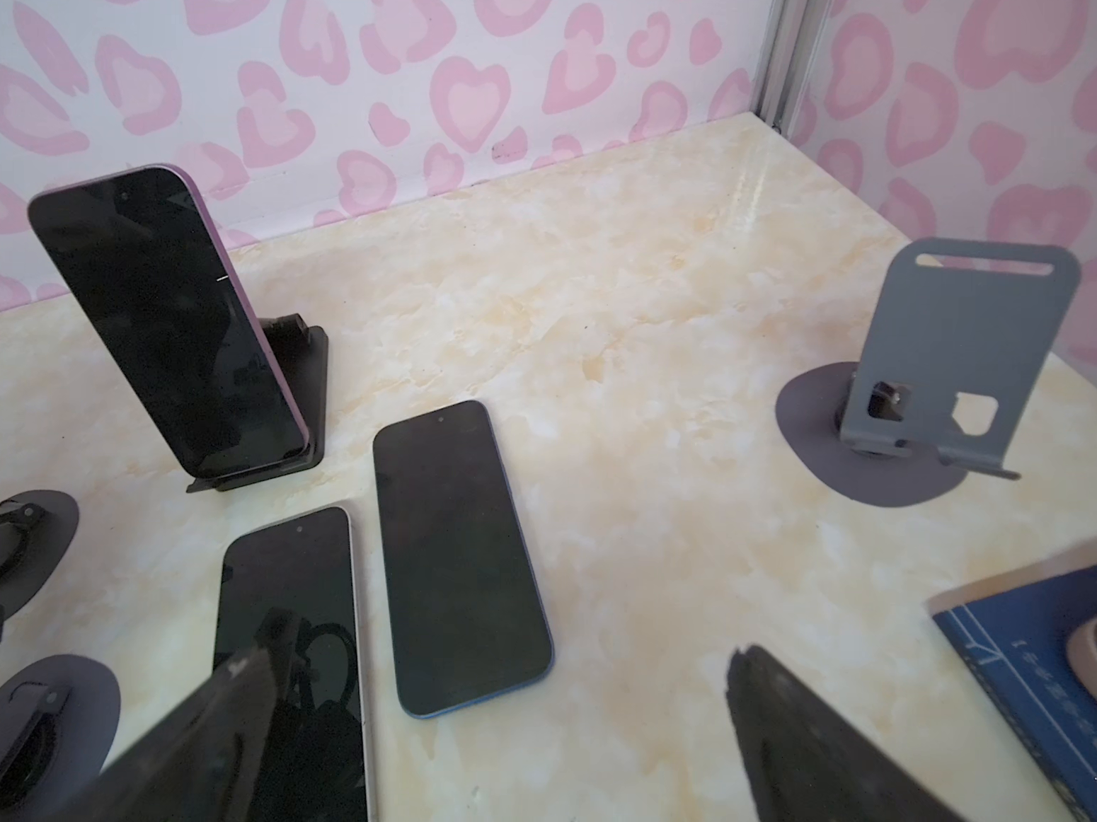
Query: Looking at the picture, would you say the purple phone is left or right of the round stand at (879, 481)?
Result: left
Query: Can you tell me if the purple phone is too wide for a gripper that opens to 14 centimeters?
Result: No
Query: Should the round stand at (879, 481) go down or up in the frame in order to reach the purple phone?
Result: up
